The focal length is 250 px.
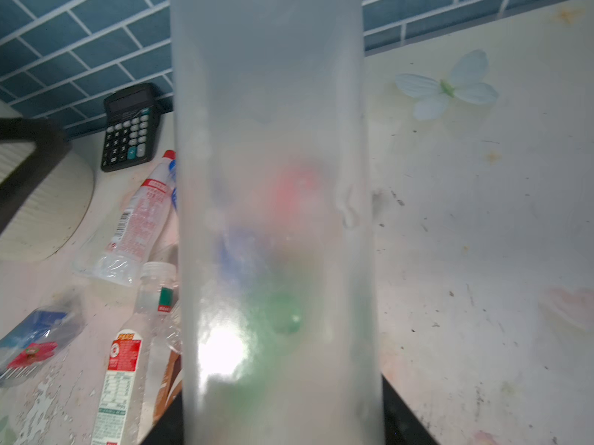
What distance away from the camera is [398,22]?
38.6cm

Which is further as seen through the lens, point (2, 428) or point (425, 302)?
point (2, 428)

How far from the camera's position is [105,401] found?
0.240 m

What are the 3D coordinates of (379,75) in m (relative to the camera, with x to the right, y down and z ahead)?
(0.115, -0.194, 0.370)

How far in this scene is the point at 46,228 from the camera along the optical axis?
402 millimetres

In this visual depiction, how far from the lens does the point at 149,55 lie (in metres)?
0.427

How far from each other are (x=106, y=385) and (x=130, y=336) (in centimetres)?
5.1

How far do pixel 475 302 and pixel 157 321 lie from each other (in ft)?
1.091

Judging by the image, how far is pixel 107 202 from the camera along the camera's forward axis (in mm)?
444

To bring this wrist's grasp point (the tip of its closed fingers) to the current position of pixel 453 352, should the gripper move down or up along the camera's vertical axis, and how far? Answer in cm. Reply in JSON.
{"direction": "down", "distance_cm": 5.6}

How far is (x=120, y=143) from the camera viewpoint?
0.462 m

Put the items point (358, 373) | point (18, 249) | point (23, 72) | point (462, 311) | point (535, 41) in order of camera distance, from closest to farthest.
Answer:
1. point (358, 373)
2. point (462, 311)
3. point (535, 41)
4. point (18, 249)
5. point (23, 72)

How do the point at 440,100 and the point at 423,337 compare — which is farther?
the point at 440,100

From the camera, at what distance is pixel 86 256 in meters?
0.410

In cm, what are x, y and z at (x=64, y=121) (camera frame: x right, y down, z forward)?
(-54.0, -21.9, 55.9)

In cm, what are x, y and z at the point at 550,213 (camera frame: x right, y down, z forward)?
(23.8, -0.8, 25.2)

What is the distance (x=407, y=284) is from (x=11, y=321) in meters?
0.640

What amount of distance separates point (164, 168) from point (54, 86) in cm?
33.5

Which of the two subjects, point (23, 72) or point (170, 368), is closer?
point (170, 368)

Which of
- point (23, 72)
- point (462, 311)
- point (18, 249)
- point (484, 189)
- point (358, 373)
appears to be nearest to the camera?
point (358, 373)

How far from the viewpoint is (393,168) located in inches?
12.27

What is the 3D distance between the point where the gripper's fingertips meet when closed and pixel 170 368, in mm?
217

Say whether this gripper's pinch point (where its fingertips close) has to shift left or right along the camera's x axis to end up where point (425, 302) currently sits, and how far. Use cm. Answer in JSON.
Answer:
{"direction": "right", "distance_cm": 13.1}

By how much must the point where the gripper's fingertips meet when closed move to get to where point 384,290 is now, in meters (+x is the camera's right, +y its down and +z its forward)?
(0.097, 0.012, 0.172)

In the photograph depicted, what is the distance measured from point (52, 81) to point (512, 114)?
74.4cm

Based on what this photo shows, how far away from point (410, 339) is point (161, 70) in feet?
1.796

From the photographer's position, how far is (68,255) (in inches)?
16.72
